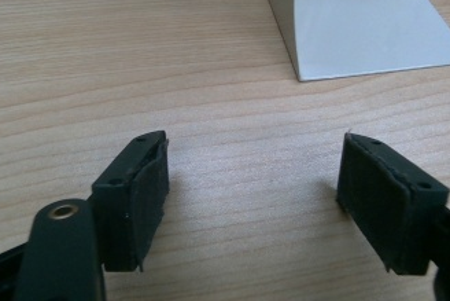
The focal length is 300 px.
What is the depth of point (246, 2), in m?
0.159
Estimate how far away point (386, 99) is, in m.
0.127
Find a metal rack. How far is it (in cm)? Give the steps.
Pixel: (360, 22)
Edges: (279, 26), (447, 26)
Size in pixels = 447 - 279 = 168 px
Physical size: about 8.7 cm
Distance from the camera = focal length * physical size / size in pixels = 300 * 8.7 / 168 = 15.5 cm
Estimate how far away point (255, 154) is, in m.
0.113
